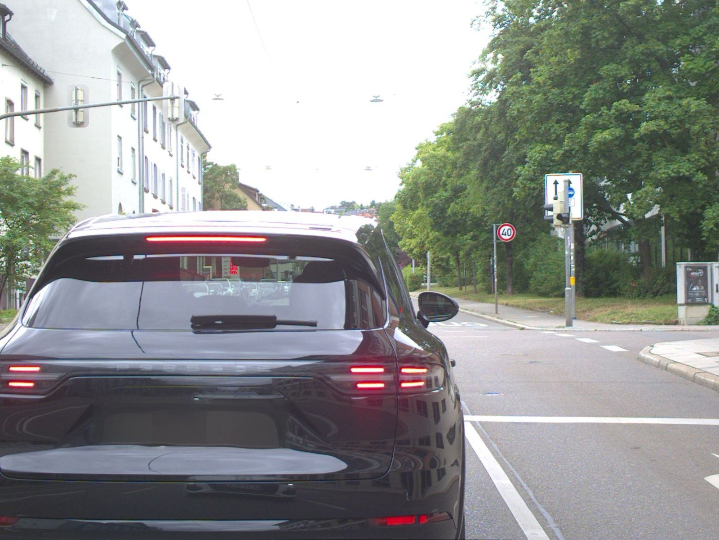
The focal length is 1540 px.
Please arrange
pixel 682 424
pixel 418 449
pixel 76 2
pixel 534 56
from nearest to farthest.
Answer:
pixel 418 449 → pixel 682 424 → pixel 534 56 → pixel 76 2

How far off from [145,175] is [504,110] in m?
24.2

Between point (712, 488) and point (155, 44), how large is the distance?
7211 cm

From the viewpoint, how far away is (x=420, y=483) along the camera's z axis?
536 centimetres

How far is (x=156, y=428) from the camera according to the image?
5357mm

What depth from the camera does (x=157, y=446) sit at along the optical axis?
5350 mm

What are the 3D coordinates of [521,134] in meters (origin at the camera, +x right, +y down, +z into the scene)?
(5.69, -4.72, 53.86)

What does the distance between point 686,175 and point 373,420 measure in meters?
35.6

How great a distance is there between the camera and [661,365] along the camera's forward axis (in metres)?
21.0

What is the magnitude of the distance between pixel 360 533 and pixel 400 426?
0.41m

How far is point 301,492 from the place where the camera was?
521 centimetres

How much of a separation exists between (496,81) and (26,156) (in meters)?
16.5

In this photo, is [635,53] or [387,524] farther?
[635,53]

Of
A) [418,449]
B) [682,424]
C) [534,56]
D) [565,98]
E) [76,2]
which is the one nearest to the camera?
[418,449]

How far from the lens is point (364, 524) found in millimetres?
5341

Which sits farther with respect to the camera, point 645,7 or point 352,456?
point 645,7

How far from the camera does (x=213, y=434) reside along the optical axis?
17.6 ft

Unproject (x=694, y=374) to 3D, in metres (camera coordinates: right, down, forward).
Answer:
(4.14, 1.29, 18.99)

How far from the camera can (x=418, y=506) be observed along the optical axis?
5398 mm

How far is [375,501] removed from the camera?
5.32 metres

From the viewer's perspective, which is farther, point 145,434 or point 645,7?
point 645,7

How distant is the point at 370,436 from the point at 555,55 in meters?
42.3

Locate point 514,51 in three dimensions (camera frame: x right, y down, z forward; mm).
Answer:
(5331, -7444, 52778)
